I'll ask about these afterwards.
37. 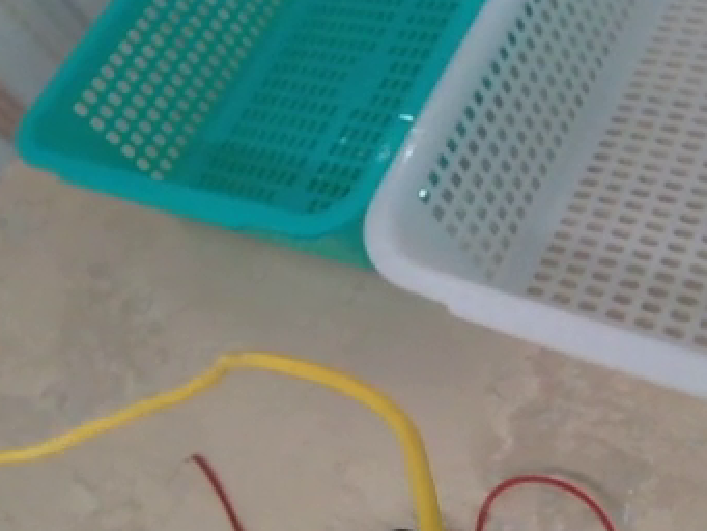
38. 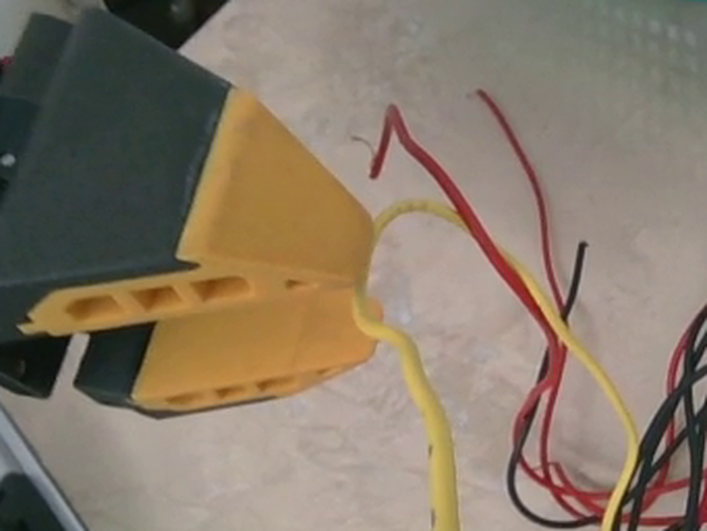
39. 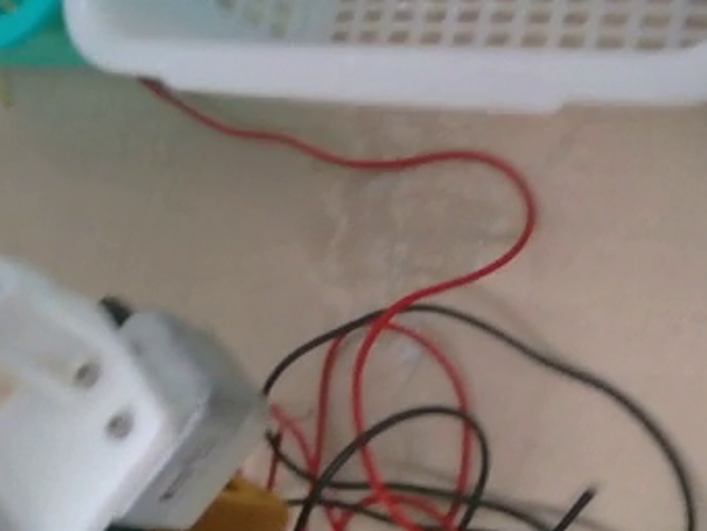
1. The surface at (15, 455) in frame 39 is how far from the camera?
204 mm
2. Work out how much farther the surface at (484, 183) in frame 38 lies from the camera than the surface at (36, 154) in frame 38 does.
271 mm
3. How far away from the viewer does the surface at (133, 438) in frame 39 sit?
183 mm
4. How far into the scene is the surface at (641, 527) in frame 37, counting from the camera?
364 mm
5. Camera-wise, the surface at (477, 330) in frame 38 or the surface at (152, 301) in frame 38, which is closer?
the surface at (152, 301) in frame 38
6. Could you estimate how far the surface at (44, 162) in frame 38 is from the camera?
151 mm
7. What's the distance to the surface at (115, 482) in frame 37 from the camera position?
498 mm
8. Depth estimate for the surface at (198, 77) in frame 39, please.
280 mm
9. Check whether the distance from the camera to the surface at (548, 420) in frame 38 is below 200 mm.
no
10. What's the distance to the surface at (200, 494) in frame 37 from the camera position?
470 mm
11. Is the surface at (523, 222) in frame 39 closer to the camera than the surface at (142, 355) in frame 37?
yes
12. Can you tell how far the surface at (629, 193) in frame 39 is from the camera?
301 mm
